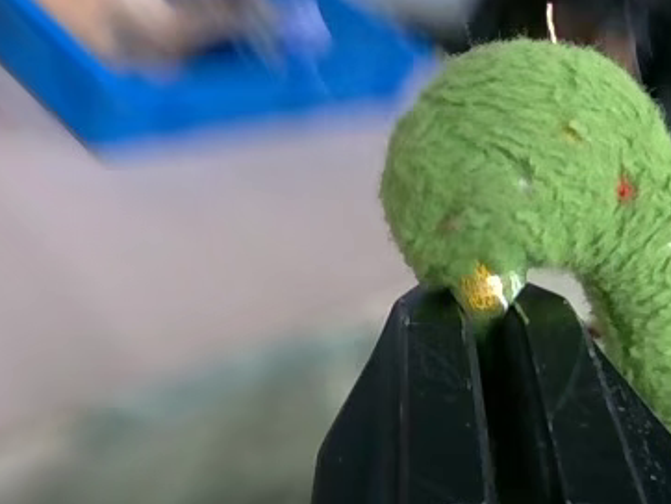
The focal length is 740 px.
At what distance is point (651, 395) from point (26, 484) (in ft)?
0.81

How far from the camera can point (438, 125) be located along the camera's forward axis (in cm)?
9.3

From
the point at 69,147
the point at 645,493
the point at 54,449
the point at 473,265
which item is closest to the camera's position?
the point at 645,493

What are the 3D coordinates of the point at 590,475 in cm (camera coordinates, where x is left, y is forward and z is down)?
(-2.2, 6.1, 1.9)

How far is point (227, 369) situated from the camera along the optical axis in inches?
14.07

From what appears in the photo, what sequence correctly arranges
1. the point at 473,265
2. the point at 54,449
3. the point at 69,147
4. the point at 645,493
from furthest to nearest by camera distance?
the point at 69,147
the point at 54,449
the point at 473,265
the point at 645,493

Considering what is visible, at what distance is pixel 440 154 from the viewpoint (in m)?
0.09

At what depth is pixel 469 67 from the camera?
3.85 inches

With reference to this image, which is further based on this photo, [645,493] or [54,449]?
[54,449]

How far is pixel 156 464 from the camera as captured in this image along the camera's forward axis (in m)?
0.30

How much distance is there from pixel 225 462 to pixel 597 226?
9.90 inches

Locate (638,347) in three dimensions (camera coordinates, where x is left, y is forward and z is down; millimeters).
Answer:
(-45, 103, 14)

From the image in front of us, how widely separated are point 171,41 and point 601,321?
19.99 inches

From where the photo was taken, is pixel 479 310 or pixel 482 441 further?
pixel 479 310

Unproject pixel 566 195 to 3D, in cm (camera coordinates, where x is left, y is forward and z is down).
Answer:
(-2.9, 9.1, -0.7)

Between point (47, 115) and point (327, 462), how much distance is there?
18.23 inches

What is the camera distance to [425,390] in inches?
2.83

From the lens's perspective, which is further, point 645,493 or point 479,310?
point 479,310

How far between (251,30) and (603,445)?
56.2 centimetres

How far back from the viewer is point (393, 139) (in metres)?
0.10

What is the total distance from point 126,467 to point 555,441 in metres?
0.26

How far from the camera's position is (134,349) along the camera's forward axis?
35.0 cm

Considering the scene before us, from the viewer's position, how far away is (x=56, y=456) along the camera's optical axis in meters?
0.29
